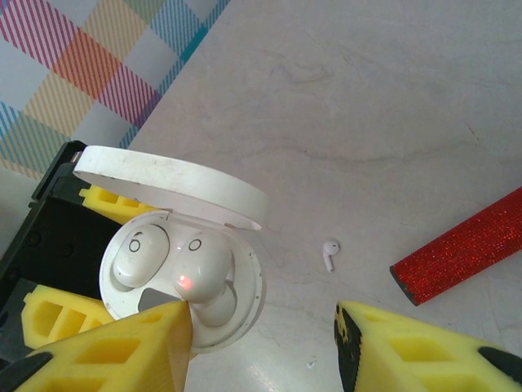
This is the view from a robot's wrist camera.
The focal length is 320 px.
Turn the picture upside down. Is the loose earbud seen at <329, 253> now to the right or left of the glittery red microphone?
right

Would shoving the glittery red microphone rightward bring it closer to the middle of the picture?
no

